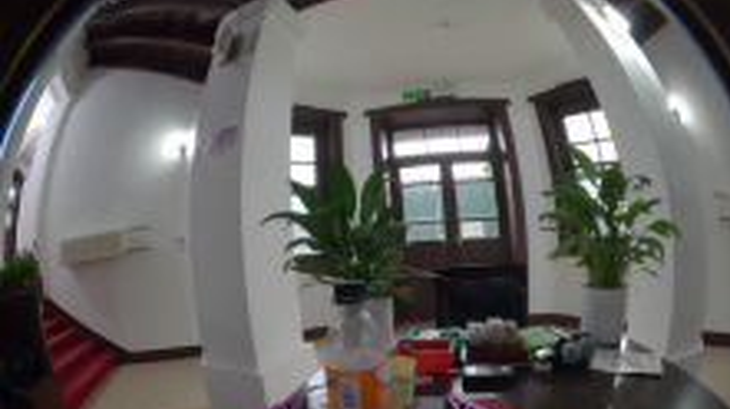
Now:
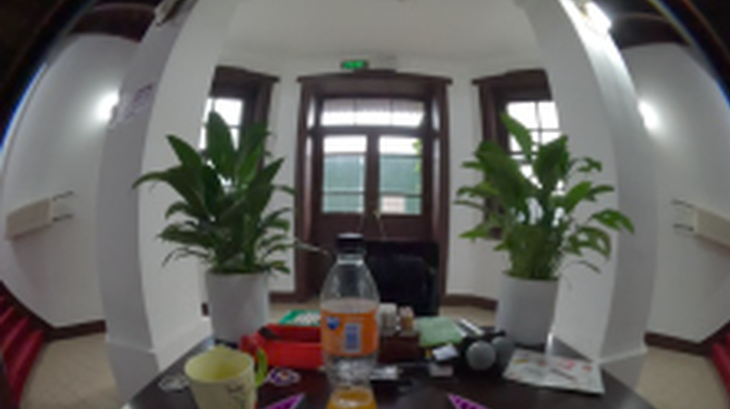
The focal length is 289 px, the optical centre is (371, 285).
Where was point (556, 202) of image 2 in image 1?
[619, 219]
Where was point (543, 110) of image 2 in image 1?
[595, 120]
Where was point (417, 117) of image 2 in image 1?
[484, 140]
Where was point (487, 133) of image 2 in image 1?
[550, 150]
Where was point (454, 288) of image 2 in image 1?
[534, 308]
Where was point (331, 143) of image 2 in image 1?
[407, 173]
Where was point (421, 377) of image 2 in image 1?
[527, 373]
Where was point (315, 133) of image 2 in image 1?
[391, 165]
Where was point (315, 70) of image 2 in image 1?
[380, 103]
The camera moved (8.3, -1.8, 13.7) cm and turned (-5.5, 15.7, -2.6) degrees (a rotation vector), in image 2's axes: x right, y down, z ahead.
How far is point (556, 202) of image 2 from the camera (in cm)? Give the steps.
Same point in image 1: (619, 219)
Lens distortion: too large to triangulate
Depth by eye ≈ 55.9 cm
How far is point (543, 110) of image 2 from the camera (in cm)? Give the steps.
Same point in image 1: (595, 120)
Lens distortion: too large to triangulate
Depth by eye ≈ 258.7 cm
